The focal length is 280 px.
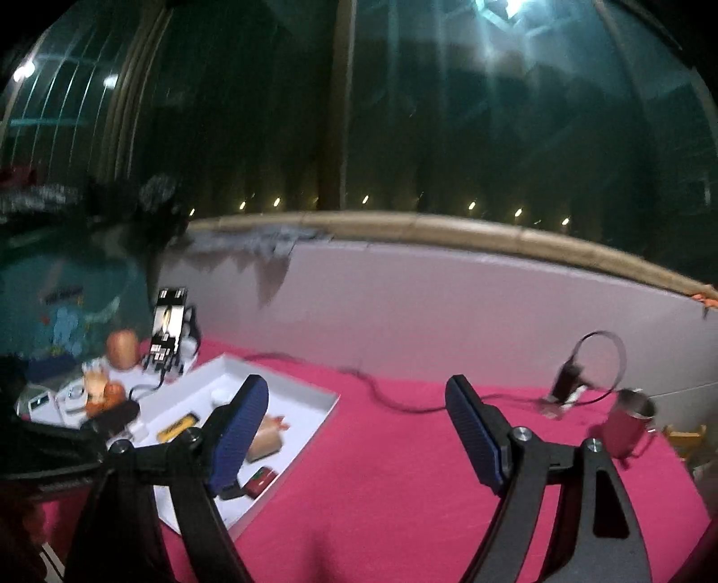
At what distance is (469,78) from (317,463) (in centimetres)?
89.5

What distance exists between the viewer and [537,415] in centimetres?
38.2

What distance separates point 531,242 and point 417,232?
0.231 meters

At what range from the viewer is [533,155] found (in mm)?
520

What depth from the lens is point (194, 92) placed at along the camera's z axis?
60.2cm

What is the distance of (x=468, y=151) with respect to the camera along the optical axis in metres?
0.559

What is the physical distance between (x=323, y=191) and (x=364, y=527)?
60.4 cm

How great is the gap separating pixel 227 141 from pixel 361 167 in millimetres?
405

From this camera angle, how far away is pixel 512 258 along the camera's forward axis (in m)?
0.448

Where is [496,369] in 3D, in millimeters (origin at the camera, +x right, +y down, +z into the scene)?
(274, 130, 480)

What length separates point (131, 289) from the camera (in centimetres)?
51.0

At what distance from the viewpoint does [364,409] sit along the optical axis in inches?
17.00

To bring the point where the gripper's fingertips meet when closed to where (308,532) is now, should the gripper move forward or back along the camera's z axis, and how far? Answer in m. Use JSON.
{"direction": "forward", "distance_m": 0.083}

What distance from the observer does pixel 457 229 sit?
46.5 cm

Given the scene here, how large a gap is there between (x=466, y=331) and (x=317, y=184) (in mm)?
453

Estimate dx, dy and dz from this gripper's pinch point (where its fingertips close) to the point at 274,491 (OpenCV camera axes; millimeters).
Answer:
(-94, 180, 124)

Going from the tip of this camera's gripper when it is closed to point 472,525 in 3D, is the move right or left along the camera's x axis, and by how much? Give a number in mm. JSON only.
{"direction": "right", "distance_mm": 129}

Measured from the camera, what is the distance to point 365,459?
32.6 centimetres

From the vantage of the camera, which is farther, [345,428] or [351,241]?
[351,241]

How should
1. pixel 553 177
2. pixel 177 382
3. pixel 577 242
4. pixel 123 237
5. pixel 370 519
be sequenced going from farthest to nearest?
pixel 553 177 → pixel 123 237 → pixel 577 242 → pixel 177 382 → pixel 370 519

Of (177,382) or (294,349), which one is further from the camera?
(294,349)

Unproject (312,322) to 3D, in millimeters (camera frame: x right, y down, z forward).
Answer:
(-85, 38, 536)

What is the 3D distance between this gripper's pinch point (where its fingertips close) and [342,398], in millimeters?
352

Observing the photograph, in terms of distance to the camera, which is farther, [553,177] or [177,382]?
[553,177]

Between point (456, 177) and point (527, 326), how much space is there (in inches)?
14.89

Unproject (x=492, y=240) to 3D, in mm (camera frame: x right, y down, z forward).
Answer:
(254, -117, 461)

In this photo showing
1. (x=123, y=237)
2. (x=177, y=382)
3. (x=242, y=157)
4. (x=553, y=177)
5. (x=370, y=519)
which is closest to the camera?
(x=370, y=519)
